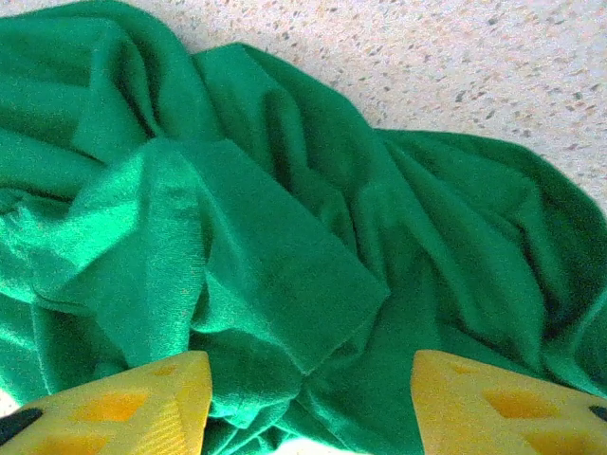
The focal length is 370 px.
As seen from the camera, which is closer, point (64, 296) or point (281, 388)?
point (281, 388)

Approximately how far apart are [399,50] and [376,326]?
0.440 feet

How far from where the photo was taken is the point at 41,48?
199 millimetres

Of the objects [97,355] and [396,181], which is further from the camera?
[97,355]

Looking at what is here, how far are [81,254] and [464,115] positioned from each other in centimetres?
18.0

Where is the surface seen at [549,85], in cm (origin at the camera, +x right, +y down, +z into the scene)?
(10.9, -6.5, 16.3)

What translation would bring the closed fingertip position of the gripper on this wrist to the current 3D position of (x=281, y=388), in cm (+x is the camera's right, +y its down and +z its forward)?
(-1.0, 2.3, 4.2)

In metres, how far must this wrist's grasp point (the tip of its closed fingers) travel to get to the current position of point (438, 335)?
0.076

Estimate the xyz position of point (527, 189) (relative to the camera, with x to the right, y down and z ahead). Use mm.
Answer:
(92, -18, 153)

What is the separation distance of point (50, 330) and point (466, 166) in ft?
0.665

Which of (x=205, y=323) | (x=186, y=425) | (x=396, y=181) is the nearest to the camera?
(x=186, y=425)

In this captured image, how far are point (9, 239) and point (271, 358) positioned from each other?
0.126 meters

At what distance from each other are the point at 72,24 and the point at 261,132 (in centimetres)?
12.7

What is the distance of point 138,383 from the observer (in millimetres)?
73

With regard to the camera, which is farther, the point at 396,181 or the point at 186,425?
the point at 396,181

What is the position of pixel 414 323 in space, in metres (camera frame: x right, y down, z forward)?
(0.045, 0.038, 0.153)

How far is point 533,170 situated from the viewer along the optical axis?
15.1 cm

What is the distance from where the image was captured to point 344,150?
6.32 inches

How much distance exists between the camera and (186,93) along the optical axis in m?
0.164

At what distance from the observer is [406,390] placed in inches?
6.06

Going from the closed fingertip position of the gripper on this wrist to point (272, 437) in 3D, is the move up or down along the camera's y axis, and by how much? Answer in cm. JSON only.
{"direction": "down", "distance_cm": 6.5}

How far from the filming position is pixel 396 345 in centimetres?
15.5

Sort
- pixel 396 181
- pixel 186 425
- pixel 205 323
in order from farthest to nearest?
1. pixel 396 181
2. pixel 205 323
3. pixel 186 425

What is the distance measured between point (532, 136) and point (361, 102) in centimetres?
8.0

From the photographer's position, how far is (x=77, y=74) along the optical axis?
193 mm

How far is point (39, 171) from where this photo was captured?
0.163m

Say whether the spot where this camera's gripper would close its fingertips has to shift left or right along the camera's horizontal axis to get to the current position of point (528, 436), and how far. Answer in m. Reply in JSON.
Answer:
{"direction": "right", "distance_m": 0.034}
